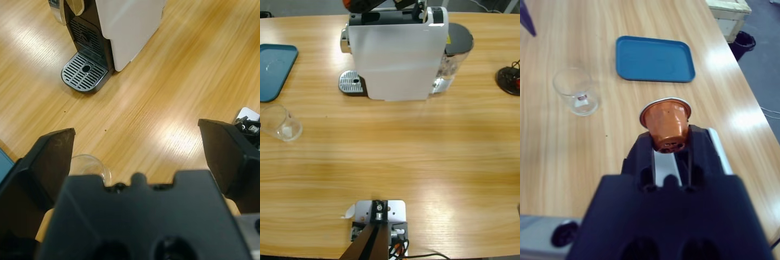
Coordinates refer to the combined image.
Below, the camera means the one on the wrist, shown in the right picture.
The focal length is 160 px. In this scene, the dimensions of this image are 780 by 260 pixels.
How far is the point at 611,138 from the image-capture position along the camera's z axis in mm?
402

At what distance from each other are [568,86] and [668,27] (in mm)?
432

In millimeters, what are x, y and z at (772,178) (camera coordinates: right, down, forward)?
(328, 130, 391)

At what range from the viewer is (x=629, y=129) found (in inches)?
16.42

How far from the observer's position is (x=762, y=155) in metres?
0.417

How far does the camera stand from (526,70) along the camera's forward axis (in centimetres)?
45.9

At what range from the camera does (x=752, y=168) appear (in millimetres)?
398

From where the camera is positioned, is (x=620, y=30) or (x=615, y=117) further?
(x=620, y=30)

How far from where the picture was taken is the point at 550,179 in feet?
1.149

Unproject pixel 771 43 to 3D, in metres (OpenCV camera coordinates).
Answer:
(1.566, -1.124, 1.940)

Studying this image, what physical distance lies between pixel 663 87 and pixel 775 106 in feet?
5.168

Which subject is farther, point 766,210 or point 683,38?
point 683,38

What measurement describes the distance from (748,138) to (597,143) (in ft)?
1.345

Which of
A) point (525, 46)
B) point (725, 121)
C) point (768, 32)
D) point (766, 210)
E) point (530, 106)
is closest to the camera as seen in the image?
point (766, 210)

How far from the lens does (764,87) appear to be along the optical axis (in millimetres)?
1576

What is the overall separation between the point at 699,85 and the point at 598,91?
300 mm

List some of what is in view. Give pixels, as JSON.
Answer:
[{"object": "orange capsule", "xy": [665, 120]}]

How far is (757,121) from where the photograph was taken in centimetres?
46.6
